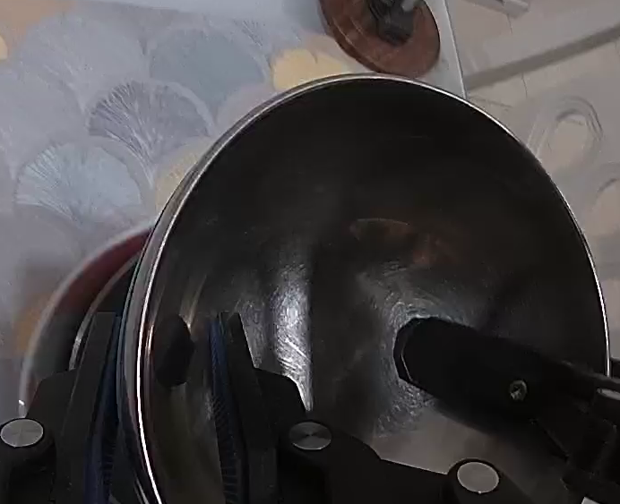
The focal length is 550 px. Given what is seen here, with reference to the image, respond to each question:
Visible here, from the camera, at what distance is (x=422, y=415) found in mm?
146

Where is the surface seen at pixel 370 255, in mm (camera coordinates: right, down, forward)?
(16, 1, 147)

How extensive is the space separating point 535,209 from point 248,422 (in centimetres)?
9.0

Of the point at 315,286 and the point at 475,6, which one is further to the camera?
the point at 475,6

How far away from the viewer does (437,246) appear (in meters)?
0.148

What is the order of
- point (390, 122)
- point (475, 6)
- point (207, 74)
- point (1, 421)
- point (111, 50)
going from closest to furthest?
1. point (390, 122)
2. point (1, 421)
3. point (111, 50)
4. point (207, 74)
5. point (475, 6)

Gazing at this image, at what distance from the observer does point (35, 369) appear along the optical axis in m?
0.148

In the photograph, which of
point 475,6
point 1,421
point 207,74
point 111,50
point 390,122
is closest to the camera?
point 390,122

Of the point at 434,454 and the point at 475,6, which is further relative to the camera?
the point at 475,6

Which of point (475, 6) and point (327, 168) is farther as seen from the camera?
point (475, 6)

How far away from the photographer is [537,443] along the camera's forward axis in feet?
0.418

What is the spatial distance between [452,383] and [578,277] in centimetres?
4.2

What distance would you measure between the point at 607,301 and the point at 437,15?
0.772 ft

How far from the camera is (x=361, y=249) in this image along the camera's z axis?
0.481 feet

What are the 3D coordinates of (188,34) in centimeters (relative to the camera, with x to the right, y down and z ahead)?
(-5.8, -11.0, 25.8)

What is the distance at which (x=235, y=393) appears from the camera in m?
0.092

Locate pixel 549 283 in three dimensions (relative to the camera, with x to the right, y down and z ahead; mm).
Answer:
(64, 9, 137)

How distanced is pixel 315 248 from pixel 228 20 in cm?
18.5

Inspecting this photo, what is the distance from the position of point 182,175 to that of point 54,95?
71 millimetres

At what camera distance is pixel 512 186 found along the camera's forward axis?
0.134 m

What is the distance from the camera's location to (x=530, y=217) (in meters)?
0.135

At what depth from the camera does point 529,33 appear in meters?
0.388

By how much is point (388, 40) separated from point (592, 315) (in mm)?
238
